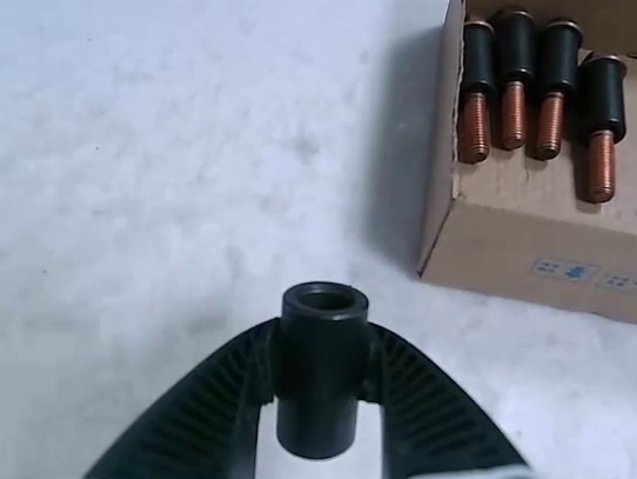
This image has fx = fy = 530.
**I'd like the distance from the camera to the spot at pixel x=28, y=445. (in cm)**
Somewhere near 17 centimetres.

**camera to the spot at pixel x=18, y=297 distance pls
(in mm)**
Depth: 193 millimetres.

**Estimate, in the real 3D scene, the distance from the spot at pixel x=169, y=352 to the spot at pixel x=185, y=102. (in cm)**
It comes to 12 centimetres.

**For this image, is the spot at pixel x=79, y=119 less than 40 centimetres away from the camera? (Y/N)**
Y

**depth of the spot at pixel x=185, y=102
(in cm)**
Maybe 24 centimetres.

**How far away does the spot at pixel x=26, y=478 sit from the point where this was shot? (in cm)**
Maybe 16 centimetres.

